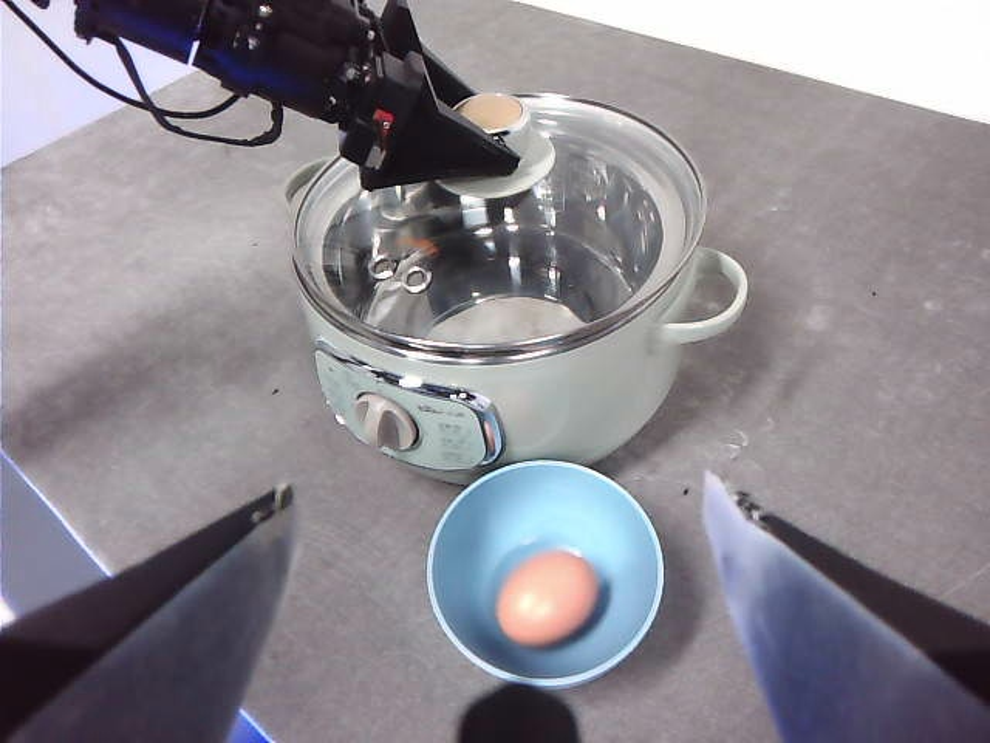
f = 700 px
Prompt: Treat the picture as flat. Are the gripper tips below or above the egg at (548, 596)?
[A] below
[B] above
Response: B

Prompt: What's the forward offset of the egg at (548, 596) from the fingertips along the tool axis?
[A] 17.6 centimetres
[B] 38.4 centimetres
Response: A

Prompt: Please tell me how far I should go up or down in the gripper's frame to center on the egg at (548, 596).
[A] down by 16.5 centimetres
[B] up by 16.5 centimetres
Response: A

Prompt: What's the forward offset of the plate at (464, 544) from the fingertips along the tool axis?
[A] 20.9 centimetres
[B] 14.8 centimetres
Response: A

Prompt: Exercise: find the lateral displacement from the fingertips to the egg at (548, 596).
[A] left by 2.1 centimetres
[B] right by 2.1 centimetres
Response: B

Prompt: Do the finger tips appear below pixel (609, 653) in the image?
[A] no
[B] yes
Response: A

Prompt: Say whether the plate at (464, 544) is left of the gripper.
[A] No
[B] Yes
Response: B

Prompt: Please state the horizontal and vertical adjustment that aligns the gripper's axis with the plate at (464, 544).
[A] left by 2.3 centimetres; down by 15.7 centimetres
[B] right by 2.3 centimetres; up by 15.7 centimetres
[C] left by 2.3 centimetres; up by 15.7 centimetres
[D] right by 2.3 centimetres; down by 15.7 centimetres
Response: A

